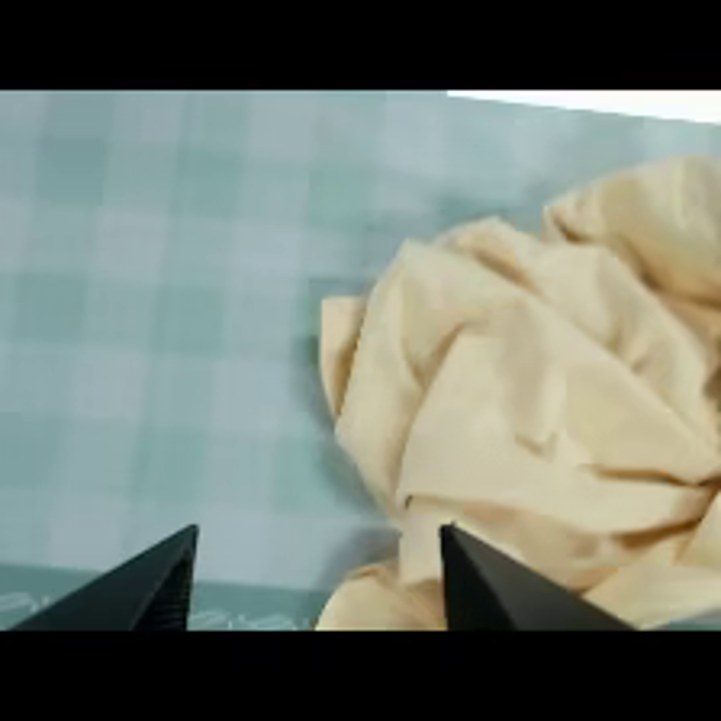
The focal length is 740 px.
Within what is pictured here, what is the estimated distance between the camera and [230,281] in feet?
1.42

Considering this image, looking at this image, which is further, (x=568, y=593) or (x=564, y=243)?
(x=564, y=243)

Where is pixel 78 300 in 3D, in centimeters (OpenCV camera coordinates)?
(-13.5, -5.8, 42.8)

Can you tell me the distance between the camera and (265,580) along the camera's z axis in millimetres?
404

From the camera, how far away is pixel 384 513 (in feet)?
1.35

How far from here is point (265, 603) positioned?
40.2 centimetres

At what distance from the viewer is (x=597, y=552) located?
0.40 m

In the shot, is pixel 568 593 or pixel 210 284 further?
pixel 210 284

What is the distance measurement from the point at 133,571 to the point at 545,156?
15.33 inches

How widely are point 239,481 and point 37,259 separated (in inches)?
6.92

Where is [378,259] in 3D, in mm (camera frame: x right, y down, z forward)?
(39, -84, 437)

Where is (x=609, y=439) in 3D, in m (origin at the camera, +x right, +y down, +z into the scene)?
(0.168, 0.022, 0.418)

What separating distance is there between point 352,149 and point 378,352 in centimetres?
12.6

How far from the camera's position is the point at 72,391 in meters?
0.42

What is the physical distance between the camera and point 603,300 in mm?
436

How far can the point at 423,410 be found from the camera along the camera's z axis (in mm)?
418

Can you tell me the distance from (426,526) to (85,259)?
0.25m

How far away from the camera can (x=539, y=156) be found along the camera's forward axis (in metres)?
0.45

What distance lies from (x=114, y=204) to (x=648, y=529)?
353 mm

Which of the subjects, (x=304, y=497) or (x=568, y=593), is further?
(x=304, y=497)

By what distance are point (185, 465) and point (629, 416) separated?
0.25 m
